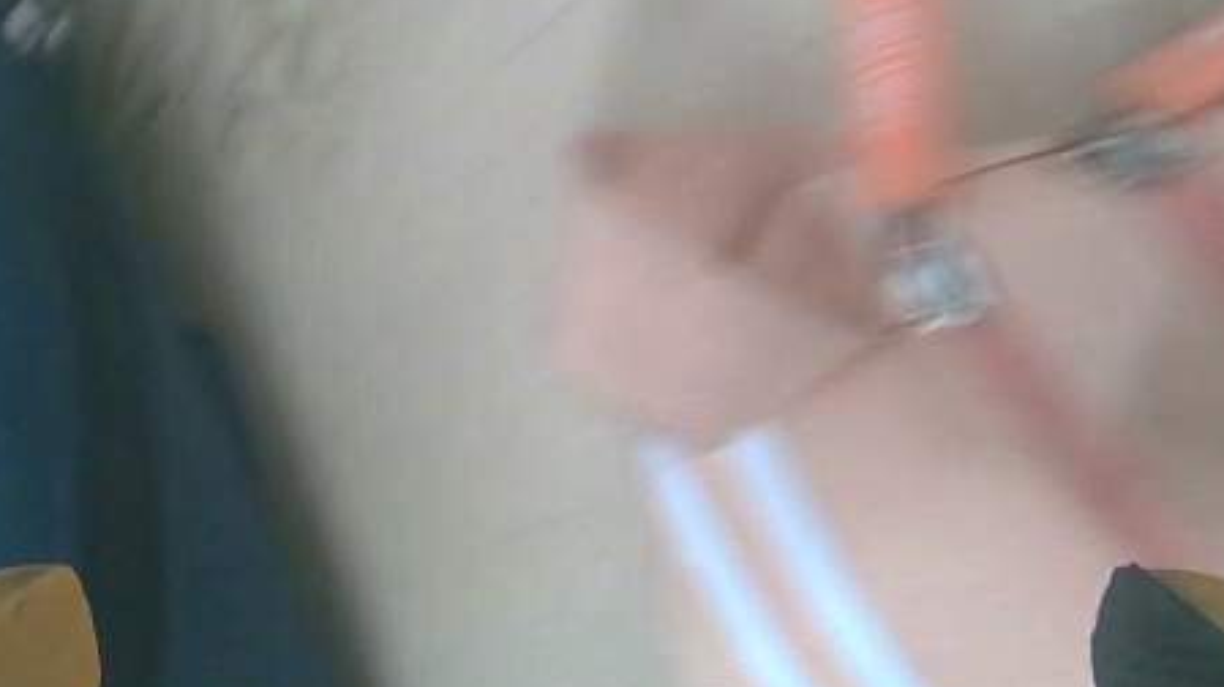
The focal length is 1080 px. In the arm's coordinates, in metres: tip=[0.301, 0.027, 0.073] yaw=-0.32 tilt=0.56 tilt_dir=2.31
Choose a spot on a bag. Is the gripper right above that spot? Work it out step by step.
Bag: pixel (1080, 361)
Where the gripper would land: (815, 399)
Gap right in the picture ≈ 0.032 m
Gap up in the picture ≈ 0.011 m
Picture right, in the arm's axes = (cos(yaw), sin(yaw)) = (cos(-0.32), sin(-0.32)) = (0.949, -0.315)
Picture up, in the arm's axes = (-sin(yaw), cos(yaw)) = (0.315, 0.949)
Move = gap right · picture right + gap up · picture up = 0.032 · (0.949, -0.315) + 0.011 · (0.315, 0.949) = (0.034, 0.000) m
Goal = tip + move = (0.301, 0.027) + (0.034, 0.000) = (0.335, 0.027) m
Distance to move = √(0.034² + 0.000²) = 0.034 m
Lined up (within 0.02 m)? 0.034 ≥ 0.02, so no
